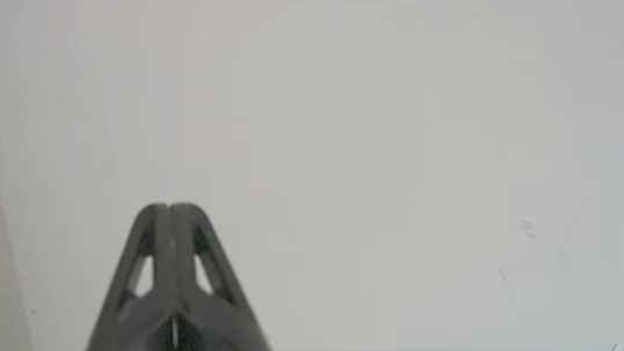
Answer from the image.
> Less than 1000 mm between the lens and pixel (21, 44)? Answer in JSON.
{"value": true}
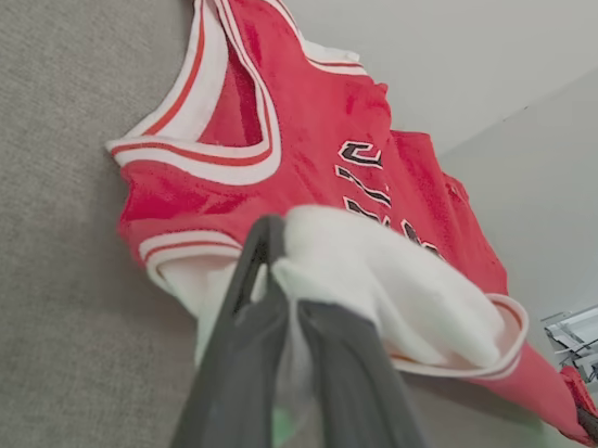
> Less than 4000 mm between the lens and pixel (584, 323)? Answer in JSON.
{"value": true}
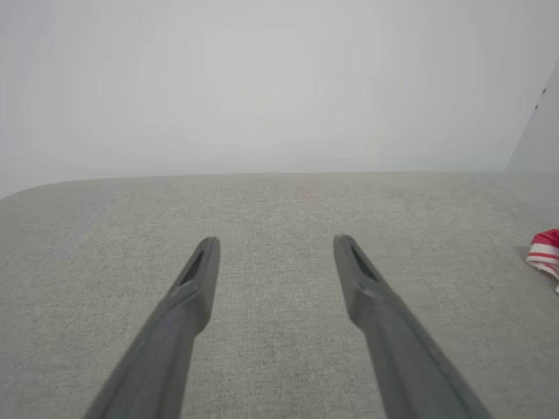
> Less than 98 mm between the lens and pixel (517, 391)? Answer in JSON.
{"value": false}
